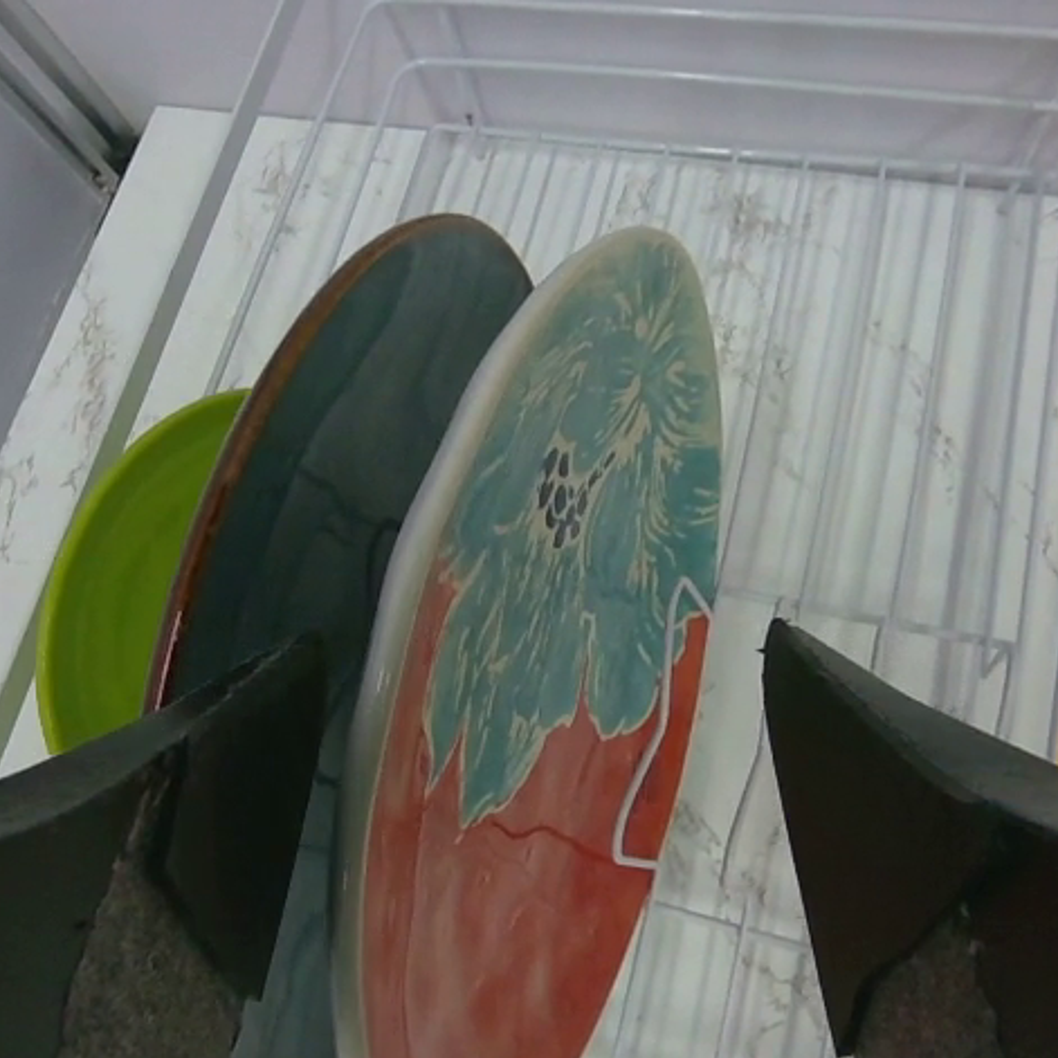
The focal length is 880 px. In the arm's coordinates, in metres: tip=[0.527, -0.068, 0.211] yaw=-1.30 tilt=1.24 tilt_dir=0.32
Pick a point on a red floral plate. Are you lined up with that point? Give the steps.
Red floral plate: pixel (540, 675)
Spot straight below the gripper: (587, 718)
Error right in the image ≈ -0.007 m
Error up in the image ≈ 0.005 m
Image right, in the arm's axes = (cos(yaw), sin(yaw)) = (cos(-1.30), sin(-1.30)) = (0.267, -0.964)
Image up, in the arm's axes = (-sin(yaw), cos(yaw)) = (0.964, 0.267)
Move = error right × image right + error up × image up = -0.007 × (0.267, -0.964) + 0.005 × (0.964, 0.267) = (0.003, 0.008) m
Goal = tip + move = (0.527, -0.068) + (0.003, 0.008) = (0.530, -0.060) m
Distance to move = √(0.003² + 0.008²) = 0.009 m
Lined up (within 0.02 m)? 0.009 < 0.02, so yes
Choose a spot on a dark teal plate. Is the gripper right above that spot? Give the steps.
Dark teal plate: pixel (326, 495)
Spot straight below the gripper: (587, 718)
Error right in the image ≈ -0.040 m
Error up in the image ≈ 0.030 m
Image right, in the arm's axes = (cos(yaw), sin(yaw)) = (cos(-1.30), sin(-1.30)) = (0.267, -0.964)
Image up, in the arm's axes = (-sin(yaw), cos(yaw)) = (0.964, 0.267)
Move = error right × image right + error up × image up = -0.040 × (0.267, -0.964) + 0.030 × (0.964, 0.267) = (0.018, 0.047) m
Goal = tip + move = (0.527, -0.068) + (0.018, 0.047) = (0.545, -0.021) m
Distance to move = √(0.018² + 0.047²) = 0.050 m
Lined up (within 0.02 m)? 0.050 ≥ 0.02, so no
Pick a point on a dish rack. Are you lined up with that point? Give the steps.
Dish rack: pixel (899, 382)
Spot straight below the gripper: (587, 718)
Error right in the image ≈ 0.115 m
Error up in the image ≈ 0.148 m
Image right, in the arm's axes = (cos(yaw), sin(yaw)) = (cos(-1.30), sin(-1.30)) = (0.267, -0.964)
Image up, in the arm's axes = (-sin(yaw), cos(yaw)) = (0.964, 0.267)
Move = error right × image right + error up × image up = 0.115 × (0.267, -0.964) + 0.148 × (0.964, 0.267) = (0.173, -0.071) m
Goal = tip + move = (0.527, -0.068) + (0.173, -0.071) = (0.700, -0.139) m
Distance to move = √(0.173² + (-0.071)²) = 0.187 m
Lined up (within 0.02 m)? 0.187 ≥ 0.02, so no
